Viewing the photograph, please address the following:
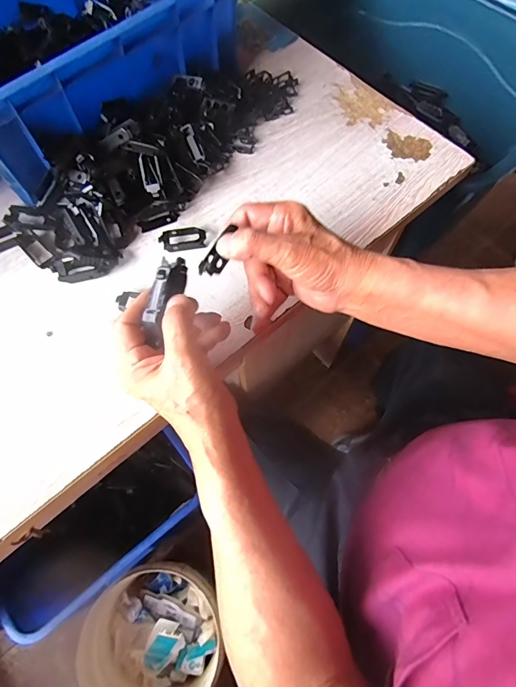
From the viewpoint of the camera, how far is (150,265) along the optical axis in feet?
1.390

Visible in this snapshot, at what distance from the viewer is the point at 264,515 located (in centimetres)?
31.4

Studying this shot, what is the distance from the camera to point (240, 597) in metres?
0.297

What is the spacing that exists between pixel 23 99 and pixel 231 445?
0.365 meters

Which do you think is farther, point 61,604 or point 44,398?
point 61,604

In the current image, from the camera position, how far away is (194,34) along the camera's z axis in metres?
0.453

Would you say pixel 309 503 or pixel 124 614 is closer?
pixel 309 503

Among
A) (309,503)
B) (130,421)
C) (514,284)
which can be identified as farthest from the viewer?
(309,503)

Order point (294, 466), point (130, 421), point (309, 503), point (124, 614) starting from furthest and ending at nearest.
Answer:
point (124, 614) → point (294, 466) → point (309, 503) → point (130, 421)

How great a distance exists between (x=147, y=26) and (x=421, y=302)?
387mm

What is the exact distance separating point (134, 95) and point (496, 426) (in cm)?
49.5

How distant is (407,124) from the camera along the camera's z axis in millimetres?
505

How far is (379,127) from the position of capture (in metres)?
0.504

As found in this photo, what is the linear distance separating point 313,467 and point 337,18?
0.922 metres

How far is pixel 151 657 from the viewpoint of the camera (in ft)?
2.672

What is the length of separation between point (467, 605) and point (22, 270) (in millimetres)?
483

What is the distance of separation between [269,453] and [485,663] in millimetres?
392

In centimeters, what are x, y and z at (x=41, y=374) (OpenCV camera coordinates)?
(-21.3, 3.0, 38.7)

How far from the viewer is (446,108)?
2.768 ft

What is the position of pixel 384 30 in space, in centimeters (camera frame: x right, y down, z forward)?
(26.6, -66.1, 83.1)

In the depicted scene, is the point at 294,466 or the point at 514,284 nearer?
the point at 514,284

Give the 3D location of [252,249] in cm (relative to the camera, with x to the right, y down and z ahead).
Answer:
(-0.4, -7.3, 30.5)

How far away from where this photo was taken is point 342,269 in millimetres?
314
